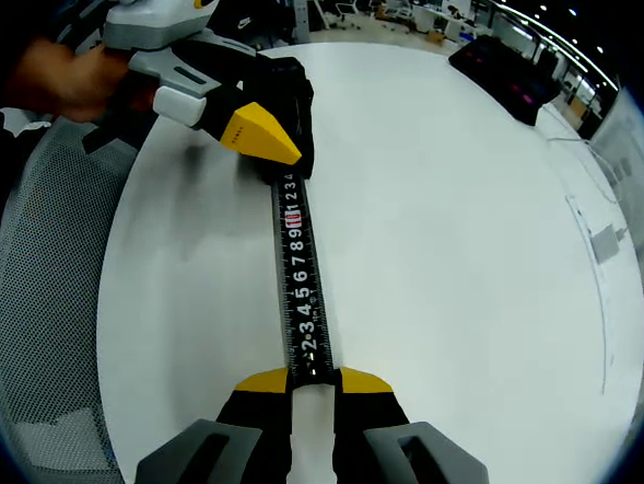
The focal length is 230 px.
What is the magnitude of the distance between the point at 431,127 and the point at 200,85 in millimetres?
222

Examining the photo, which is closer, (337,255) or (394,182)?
(337,255)

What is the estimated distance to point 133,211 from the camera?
176 mm

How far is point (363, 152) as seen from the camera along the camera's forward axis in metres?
0.19

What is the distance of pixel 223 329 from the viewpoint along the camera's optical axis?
0.13 metres

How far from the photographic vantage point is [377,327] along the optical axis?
5.19 inches

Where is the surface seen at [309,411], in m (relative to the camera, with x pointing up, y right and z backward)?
(-0.100, -0.006, -0.111)

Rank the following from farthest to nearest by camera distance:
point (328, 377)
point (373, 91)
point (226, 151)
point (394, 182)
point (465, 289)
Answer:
point (373, 91), point (226, 151), point (394, 182), point (465, 289), point (328, 377)

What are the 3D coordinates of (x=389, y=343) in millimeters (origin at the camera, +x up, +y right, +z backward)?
(-61, 42, -128)

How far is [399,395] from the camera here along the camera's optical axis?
0.11 meters

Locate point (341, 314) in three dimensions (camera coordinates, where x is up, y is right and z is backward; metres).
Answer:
(-0.044, 0.012, -0.136)

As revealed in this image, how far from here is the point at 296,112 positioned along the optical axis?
0.459 feet

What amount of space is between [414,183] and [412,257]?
0.218 feet

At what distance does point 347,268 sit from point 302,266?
0.04 metres

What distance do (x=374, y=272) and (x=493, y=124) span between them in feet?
0.96

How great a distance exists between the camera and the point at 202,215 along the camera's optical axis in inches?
6.64

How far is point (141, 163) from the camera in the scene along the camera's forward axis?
0.682 feet

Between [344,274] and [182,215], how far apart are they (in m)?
0.14

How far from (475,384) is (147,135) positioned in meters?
0.47

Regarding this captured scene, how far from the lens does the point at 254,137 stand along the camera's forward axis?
0.12m

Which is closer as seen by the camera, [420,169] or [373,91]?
[420,169]

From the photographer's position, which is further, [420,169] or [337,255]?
[420,169]

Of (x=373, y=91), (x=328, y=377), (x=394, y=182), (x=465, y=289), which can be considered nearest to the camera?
(x=328, y=377)
